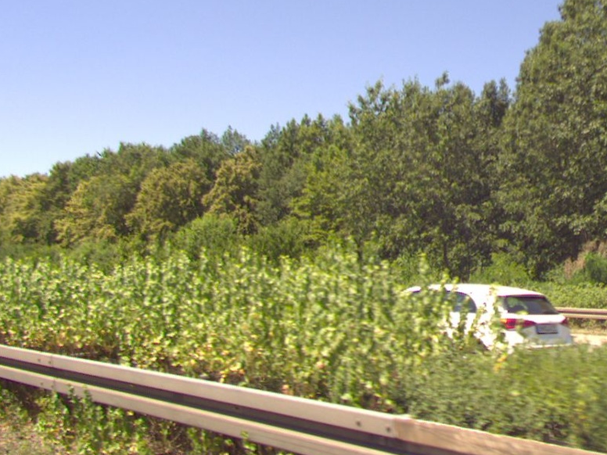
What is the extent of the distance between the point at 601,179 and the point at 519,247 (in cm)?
686

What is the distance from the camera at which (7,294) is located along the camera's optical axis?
820 centimetres

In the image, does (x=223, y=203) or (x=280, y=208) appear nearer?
(x=280, y=208)

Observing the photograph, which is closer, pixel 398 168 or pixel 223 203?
pixel 398 168

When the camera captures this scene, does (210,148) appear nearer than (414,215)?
No

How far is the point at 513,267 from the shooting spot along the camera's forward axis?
1461 inches

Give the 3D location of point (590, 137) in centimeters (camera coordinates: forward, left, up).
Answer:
(3460, -1327, 415)

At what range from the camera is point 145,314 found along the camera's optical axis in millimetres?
6213

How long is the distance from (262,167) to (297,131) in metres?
5.05

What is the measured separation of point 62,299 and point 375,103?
40422 millimetres

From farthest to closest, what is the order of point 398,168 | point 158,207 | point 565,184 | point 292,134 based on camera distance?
point 158,207 > point 292,134 > point 398,168 > point 565,184

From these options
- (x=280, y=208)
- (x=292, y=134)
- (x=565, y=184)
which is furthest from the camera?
(x=292, y=134)

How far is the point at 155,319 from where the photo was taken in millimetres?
6406

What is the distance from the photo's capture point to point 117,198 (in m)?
85.0

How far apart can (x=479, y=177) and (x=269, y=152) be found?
32129mm

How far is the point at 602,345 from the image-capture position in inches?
161

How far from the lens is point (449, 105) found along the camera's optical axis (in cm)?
4170

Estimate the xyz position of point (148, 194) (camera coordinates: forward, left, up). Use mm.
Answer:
(79851, 14388, 3039)

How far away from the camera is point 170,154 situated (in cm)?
8467

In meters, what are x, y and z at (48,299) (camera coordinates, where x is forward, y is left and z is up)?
(7.69, 2.24, -0.65)

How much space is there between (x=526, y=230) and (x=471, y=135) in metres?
7.25

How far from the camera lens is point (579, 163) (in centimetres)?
4268

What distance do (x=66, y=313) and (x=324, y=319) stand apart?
261 cm
